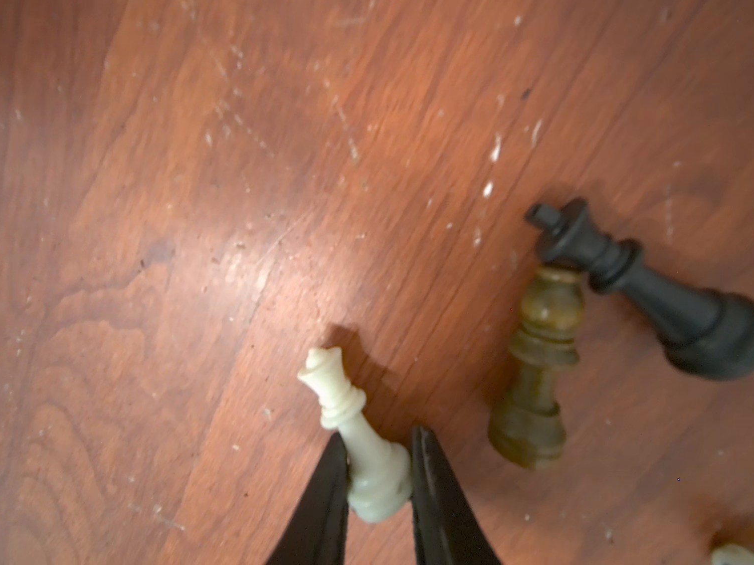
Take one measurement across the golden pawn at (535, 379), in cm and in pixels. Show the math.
True size: about 4.5 cm
Edges: (521, 465), (555, 267)
Size in pixels = sqrt((555 - 521)^2 + (465 - 267)^2) = 201 px
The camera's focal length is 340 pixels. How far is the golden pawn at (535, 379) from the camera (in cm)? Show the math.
Distance = focal length * true size / size in pixels = 340 * 4.5 / 201 = 7.6 cm
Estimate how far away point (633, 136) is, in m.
0.071
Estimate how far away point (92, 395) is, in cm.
11.0
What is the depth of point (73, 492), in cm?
12.2
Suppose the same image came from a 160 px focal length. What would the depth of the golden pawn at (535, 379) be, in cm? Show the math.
Distance = focal length * true size / size in pixels = 160 * 4.5 / 201 = 3.6 cm
